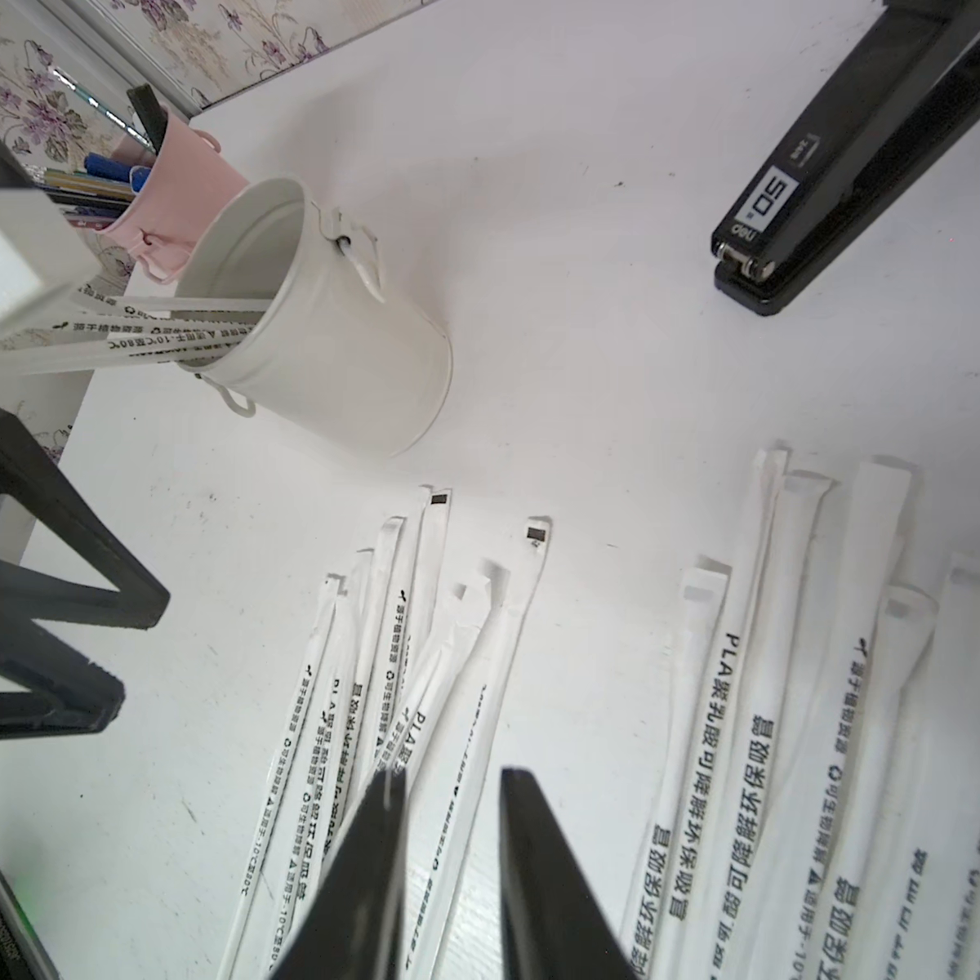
In this image, the pink cup at pixel x=193, y=181 sits on the gripper's left.
From where the picture was taken, the pink cup at pixel x=193, y=181 is about 36.2 centimeters away.
Relative to where the jaws point in the wrist view, the pink cup at pixel x=193, y=181 is 9.4 centimeters up.
